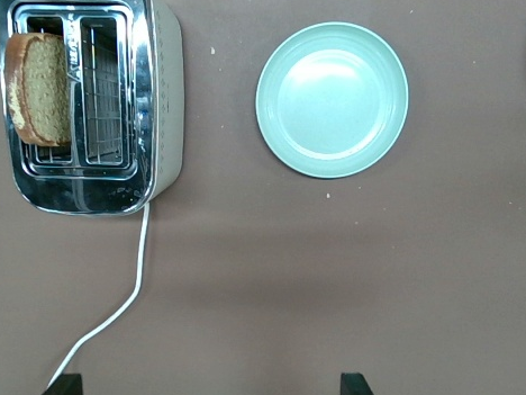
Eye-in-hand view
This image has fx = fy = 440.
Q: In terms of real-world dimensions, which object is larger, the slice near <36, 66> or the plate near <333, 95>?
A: the plate
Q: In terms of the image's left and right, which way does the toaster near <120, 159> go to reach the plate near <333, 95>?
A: right
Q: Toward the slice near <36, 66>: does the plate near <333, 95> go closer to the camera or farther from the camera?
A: closer
